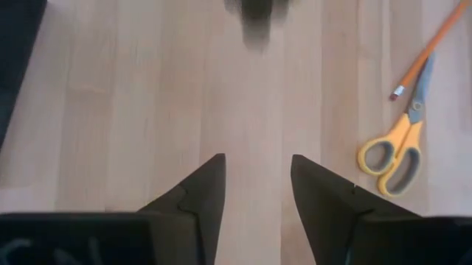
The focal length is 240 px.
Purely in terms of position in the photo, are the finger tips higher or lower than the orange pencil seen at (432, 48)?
lower

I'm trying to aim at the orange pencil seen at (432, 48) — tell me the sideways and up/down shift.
24.4 centimetres to the right and 5.0 centimetres up

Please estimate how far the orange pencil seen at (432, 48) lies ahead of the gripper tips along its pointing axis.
23.2 centimetres

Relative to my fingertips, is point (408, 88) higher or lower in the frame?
higher

